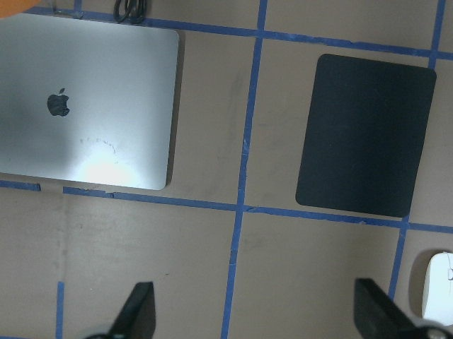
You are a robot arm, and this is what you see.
> How deep is the white mouse relative to the fingertips, in the gripper's pointing direction, in millimetres? Answer in JSON.
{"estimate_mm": 303}
> The white mouse is the target. How far do I shift sideways and vertically to align, in millimetres? Answer in JSON. Use signs: + is right and down.
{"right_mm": 293, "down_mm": 157}
